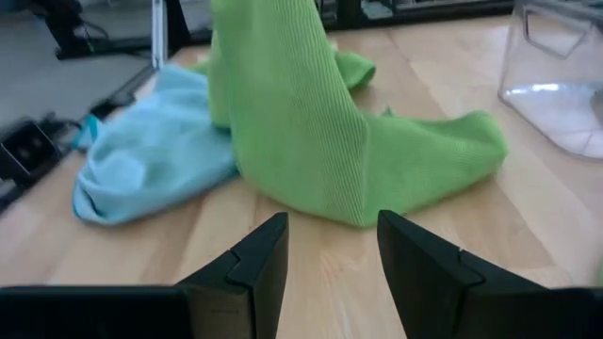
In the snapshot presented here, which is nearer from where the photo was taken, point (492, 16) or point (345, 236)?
point (345, 236)

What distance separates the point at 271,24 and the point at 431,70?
0.316m

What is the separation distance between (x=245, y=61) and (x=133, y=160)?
0.138 m

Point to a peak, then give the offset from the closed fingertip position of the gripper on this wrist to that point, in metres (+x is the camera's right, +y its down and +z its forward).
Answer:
(284, 104), offset (-0.023, -0.062, 0.093)

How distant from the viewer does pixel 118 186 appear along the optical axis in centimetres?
24.8

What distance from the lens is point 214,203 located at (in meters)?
0.254

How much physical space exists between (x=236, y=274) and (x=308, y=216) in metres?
0.172

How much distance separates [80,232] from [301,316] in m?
0.194

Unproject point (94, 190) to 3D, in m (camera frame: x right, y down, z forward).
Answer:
(-0.167, 0.016, 0.242)

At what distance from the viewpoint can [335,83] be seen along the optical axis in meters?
0.186

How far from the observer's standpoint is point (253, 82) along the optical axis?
20.9 centimetres

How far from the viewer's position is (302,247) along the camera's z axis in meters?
0.210

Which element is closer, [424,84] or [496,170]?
[496,170]

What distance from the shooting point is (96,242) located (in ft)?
0.762

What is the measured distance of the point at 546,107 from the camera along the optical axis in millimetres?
310

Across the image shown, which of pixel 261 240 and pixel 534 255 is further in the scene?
pixel 534 255

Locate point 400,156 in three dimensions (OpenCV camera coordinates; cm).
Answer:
(7.1, -1.0, 22.4)

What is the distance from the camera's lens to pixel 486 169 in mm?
228
